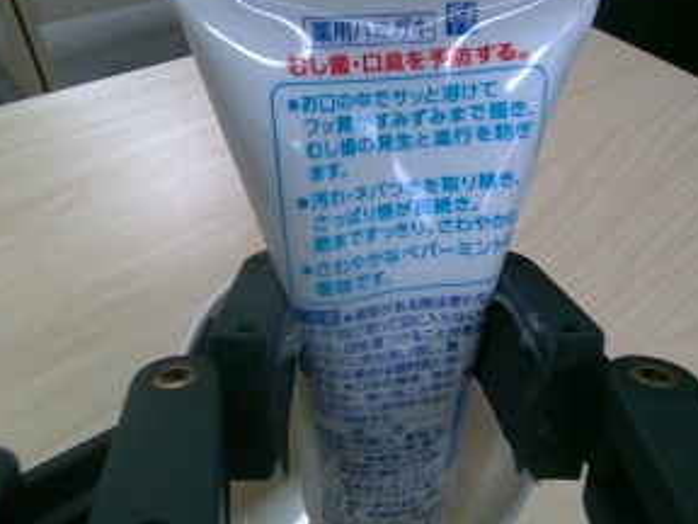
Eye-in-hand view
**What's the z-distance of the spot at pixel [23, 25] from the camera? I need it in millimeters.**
1150 millimeters.

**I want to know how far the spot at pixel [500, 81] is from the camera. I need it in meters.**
0.074 meters.

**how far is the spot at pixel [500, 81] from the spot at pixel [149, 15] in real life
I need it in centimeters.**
172.9 centimeters.

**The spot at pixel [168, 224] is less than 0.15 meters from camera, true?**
No.

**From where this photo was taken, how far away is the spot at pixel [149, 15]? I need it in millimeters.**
1525 millimeters.

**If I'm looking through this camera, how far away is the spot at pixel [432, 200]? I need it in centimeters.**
7.9 centimeters.

